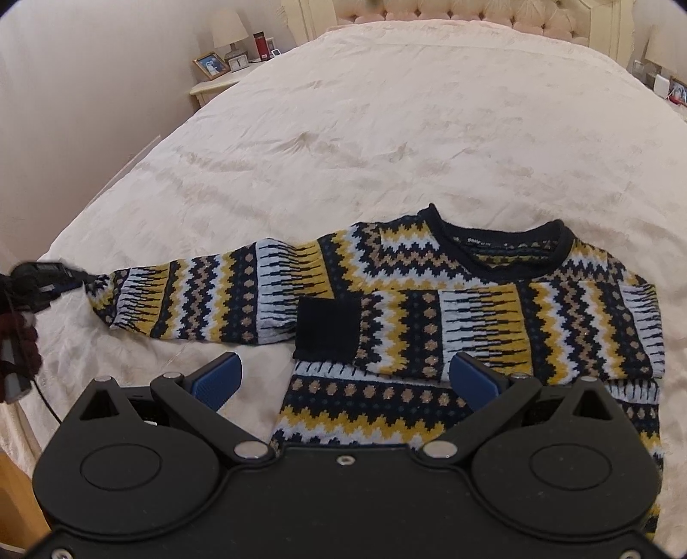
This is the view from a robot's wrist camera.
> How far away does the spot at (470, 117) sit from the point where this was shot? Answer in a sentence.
From the look of it, the spot at (470, 117) is 21.8 inches from the camera.
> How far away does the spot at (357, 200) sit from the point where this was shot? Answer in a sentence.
From the look of it, the spot at (357, 200) is 17.4 inches from the camera.
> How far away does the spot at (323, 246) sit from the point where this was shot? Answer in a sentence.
From the look of it, the spot at (323, 246) is 15.4 inches from the camera.
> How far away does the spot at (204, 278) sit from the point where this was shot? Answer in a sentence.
From the look of it, the spot at (204, 278) is 15.0 inches from the camera.
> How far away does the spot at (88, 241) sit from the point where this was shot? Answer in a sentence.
From the look of it, the spot at (88, 241) is 18.4 inches from the camera.
